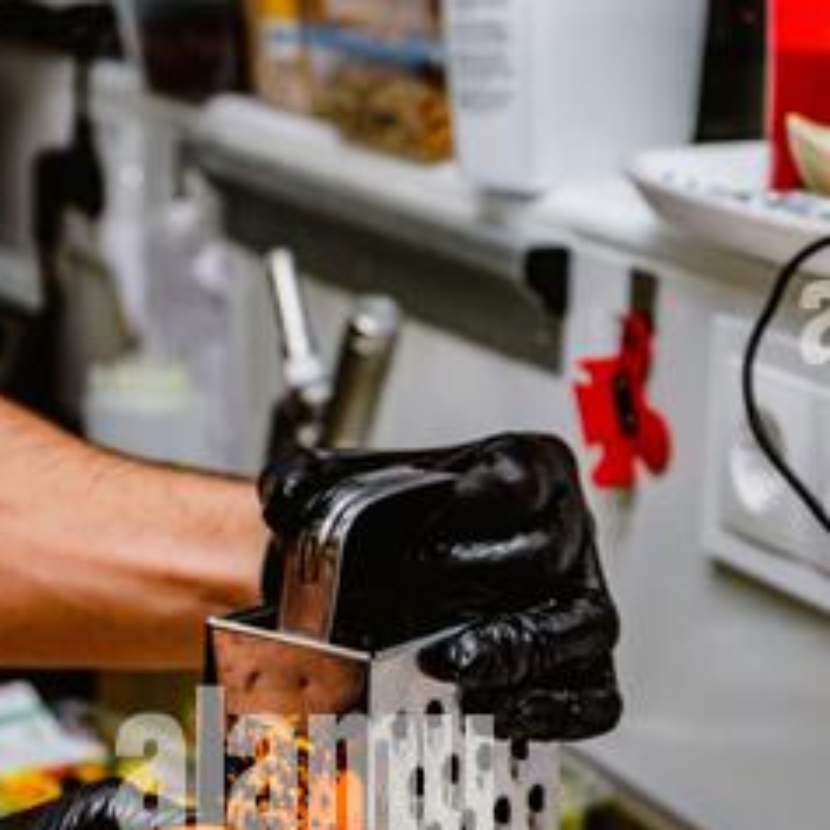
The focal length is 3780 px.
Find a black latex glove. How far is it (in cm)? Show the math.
Pixel: (474, 576)
Endpoints: (299, 453), (621, 702)
Span in the image = sqrt((621 - 299)^2 + (702 - 453)^2) = 407 px
Physical span: about 12.5 cm
Depth = focal length * physical span / span in the image = 3780 * 12.5 / 407 = 116.1 cm
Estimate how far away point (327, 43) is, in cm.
178.0
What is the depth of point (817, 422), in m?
1.353
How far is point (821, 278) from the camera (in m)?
1.331
